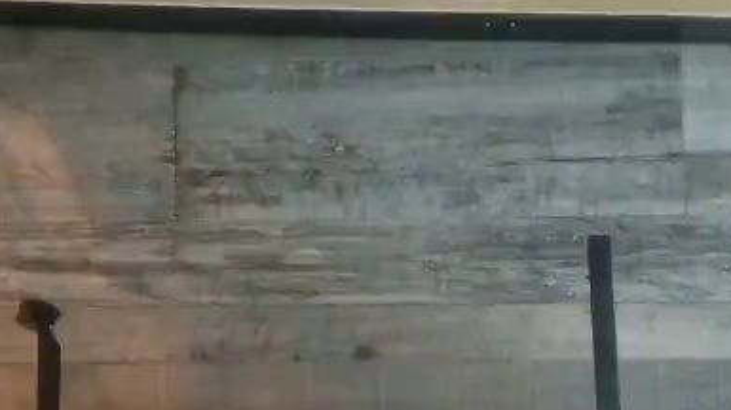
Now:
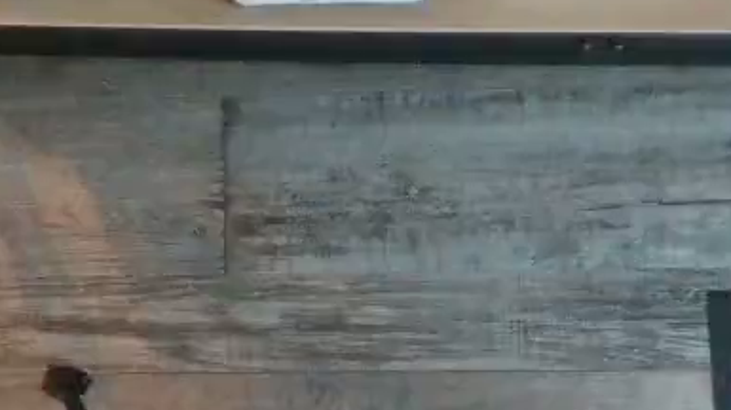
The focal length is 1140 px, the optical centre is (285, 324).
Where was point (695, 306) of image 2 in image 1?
[579, 248]
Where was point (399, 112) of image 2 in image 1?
[328, 80]
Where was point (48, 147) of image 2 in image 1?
[20, 108]
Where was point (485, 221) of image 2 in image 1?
[401, 175]
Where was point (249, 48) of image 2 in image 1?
[197, 22]
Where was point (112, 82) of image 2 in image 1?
[77, 51]
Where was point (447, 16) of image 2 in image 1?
out of view
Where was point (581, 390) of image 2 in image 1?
[482, 320]
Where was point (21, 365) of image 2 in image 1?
out of view
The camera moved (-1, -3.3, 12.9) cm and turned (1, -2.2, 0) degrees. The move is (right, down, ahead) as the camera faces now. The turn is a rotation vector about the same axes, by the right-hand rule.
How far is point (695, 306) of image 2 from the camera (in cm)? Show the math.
In image 1: (579, 248)
Lens distortion: small
Corrected for the turn = (579, 248) rotated by (-1, 2.2, 0) degrees = (626, 267)
Shift in x = 626 - 695 = -69 px
Pixels from centre = 626 - 285 = 341 px
Depth = (focal length · move right - pixels from centre · move ahead) / shift = (1140 · (-1) - 341 · 12.9) / (-69) = (-1140 - 4398.9) / (-69) = -5538.9 / (-69) = 80.3 cm
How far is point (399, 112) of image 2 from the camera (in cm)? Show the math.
In image 1: (328, 80)
Lens distortion: small
Corrected for the turn = (328, 80) rotated by (-1, 2.2, 0) degrees = (372, 100)
Shift in x = 372 - 399 = -27 px
Pixels from centre = 372 - 285 = 87 px
Depth = (focal length · move right - pixels from centre · move ahead) / shift = (1140 · (-1) - 87 · 12.9) / (-27) = (-1140 - 1122.3) / (-27) = -2262.3 / (-27) = 83.8 cm
